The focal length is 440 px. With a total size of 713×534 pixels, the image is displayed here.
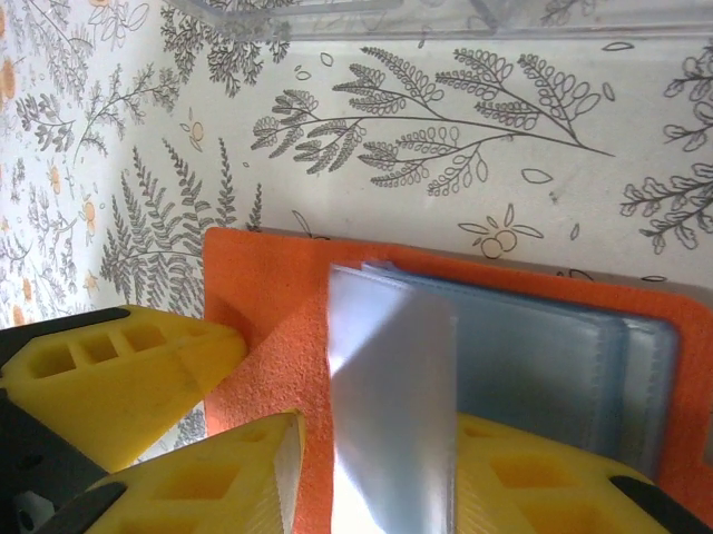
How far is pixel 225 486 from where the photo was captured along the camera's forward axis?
0.237ft

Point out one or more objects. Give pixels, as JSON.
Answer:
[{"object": "single clear sleeve", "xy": [390, 379]}]

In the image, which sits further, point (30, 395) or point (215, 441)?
point (30, 395)

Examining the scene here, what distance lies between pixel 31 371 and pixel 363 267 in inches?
3.59

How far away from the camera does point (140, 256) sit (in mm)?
219

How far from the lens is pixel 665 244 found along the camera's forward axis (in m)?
0.081

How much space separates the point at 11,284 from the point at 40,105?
19.7cm

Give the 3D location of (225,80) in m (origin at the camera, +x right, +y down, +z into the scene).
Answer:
(-0.049, -0.068, 0.157)

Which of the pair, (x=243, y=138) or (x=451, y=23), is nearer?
(x=451, y=23)

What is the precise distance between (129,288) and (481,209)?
0.202 m

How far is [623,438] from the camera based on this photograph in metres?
0.083

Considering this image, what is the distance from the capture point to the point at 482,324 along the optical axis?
9.6 cm

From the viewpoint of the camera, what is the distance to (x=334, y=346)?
0.402 ft

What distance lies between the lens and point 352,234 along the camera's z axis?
0.129 m

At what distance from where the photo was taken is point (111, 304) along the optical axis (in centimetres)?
25.1

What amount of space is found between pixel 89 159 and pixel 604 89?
25.9 cm

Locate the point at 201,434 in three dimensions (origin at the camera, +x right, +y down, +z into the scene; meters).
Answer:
(-0.074, 0.079, 0.202)

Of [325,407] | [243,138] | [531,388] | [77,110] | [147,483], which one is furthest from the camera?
[77,110]
